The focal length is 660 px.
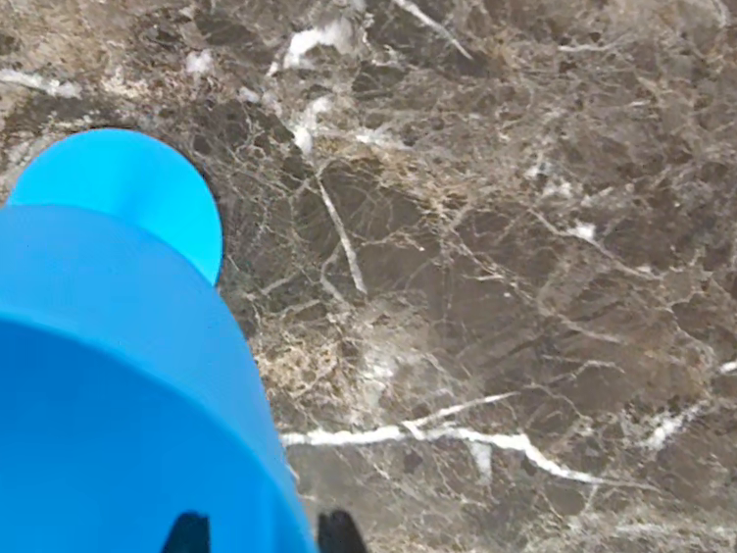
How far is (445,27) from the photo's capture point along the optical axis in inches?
9.05

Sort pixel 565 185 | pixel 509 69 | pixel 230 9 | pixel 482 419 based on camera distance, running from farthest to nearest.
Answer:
pixel 482 419 → pixel 565 185 → pixel 509 69 → pixel 230 9

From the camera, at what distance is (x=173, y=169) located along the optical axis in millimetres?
214

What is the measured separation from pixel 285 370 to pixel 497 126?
0.115 m

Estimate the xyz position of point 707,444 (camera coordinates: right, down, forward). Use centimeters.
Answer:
(14.1, 6.4, 32.3)

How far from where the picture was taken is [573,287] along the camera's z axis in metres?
0.279

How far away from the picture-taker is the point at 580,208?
269mm

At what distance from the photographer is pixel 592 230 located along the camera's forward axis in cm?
27.3

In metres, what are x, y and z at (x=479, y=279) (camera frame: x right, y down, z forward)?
(0.040, 0.000, 0.265)

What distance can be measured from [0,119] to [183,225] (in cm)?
6.9

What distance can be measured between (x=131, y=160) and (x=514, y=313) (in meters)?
0.157

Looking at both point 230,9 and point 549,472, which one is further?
point 549,472

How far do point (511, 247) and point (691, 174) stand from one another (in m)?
0.077

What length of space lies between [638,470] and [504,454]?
63 millimetres

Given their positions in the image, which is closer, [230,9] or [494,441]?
[230,9]

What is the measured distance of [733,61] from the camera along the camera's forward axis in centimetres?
26.8

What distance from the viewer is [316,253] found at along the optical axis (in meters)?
0.242

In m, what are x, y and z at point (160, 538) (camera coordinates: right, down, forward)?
(-0.037, 0.042, 0.117)

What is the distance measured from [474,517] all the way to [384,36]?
18.8 cm

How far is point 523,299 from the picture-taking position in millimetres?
274

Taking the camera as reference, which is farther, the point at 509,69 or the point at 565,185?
the point at 565,185

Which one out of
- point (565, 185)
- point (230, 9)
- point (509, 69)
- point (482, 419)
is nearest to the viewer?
point (230, 9)

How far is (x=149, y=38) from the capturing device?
0.201 metres
